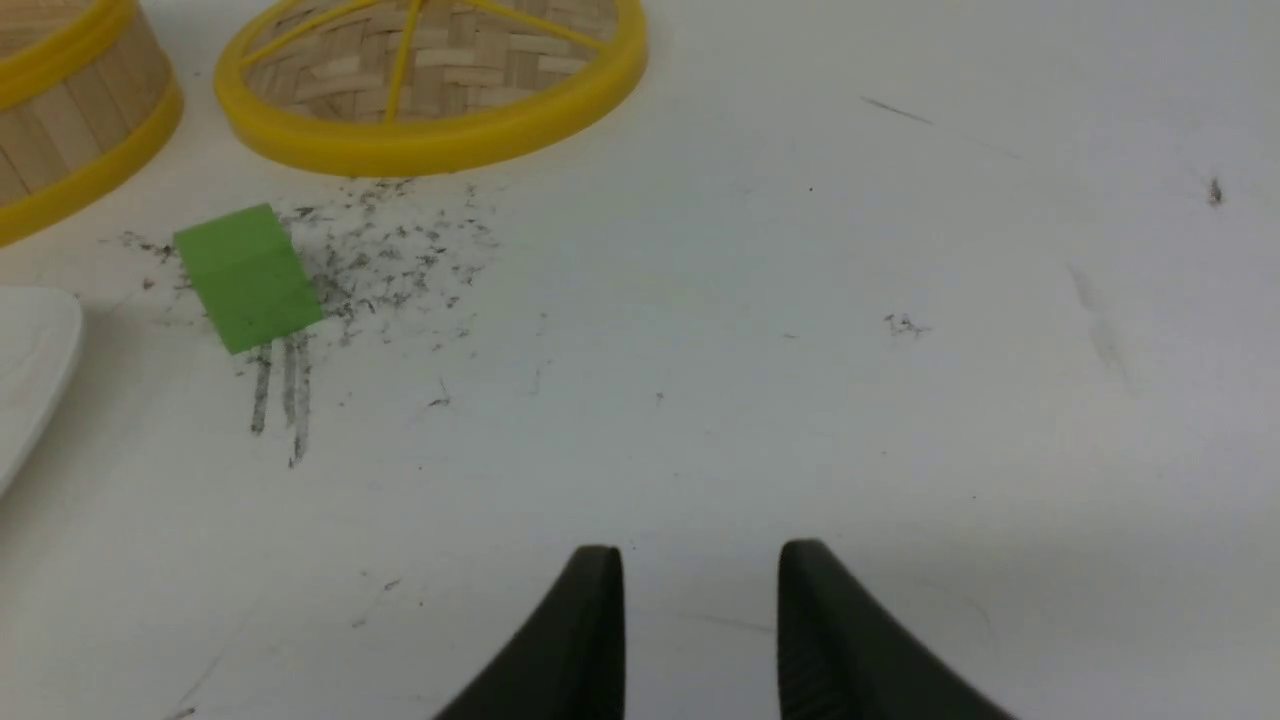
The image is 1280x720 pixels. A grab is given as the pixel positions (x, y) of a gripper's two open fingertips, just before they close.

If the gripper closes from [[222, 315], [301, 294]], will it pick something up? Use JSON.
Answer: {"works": false, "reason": "too_narrow"}

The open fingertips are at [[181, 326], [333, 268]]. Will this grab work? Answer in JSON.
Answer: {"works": true}

